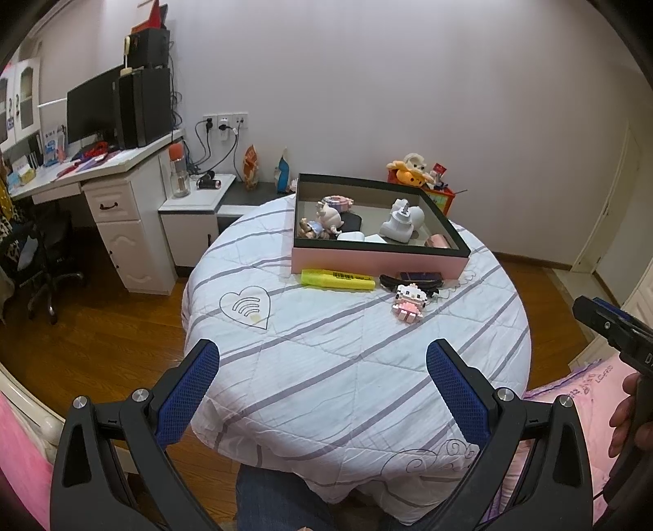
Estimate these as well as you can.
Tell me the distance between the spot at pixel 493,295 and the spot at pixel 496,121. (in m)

1.382 m

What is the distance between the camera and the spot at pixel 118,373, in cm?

79.5 cm

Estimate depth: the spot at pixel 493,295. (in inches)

14.4 in

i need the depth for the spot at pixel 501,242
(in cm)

166.3 cm

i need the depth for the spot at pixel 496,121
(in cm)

104.2 cm

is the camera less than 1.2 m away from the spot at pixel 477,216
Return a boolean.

false

